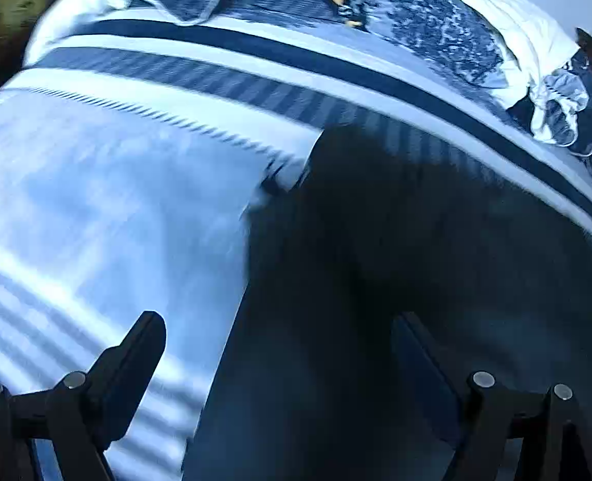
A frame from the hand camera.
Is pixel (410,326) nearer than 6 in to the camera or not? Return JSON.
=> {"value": true}
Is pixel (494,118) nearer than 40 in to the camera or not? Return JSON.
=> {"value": true}
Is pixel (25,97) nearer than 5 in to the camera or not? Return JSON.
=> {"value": false}
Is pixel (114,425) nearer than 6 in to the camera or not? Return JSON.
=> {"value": true}
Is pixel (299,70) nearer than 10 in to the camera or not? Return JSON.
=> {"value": false}
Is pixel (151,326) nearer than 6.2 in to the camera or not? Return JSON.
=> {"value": true}
